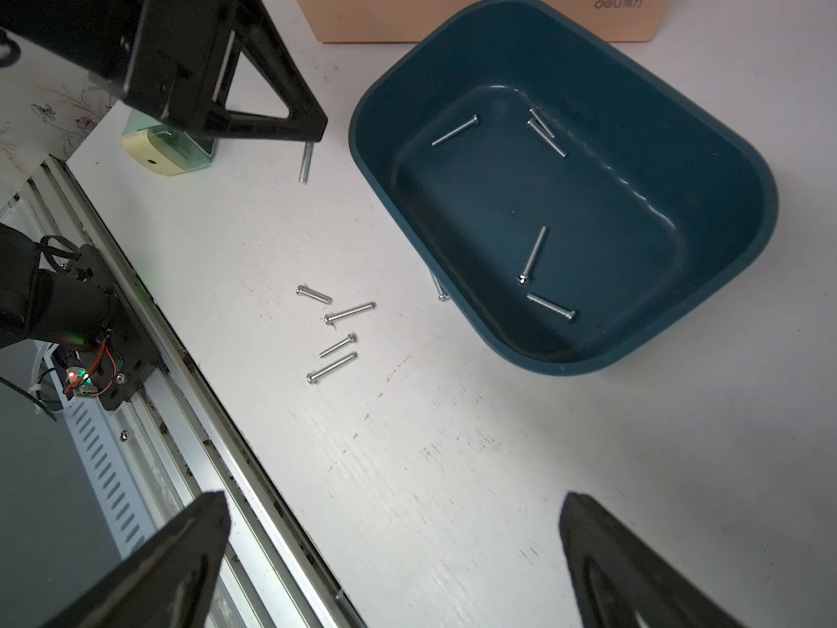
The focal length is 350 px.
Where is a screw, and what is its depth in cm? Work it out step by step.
Position in the image: (525, 276)
Endpoints: (521, 283), (547, 228)
Apparent size = sqrt((547 - 521)^2 + (283 - 228)^2) = 61 px
Real size: about 4.5 cm
Distance from the camera = focal length * real size / apparent size = 350 * 4.5 / 61 = 25.8 cm
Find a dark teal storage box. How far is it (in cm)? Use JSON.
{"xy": [657, 201], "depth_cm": 24.5}
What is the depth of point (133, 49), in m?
0.14
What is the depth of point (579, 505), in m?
0.09
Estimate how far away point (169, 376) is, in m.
0.35
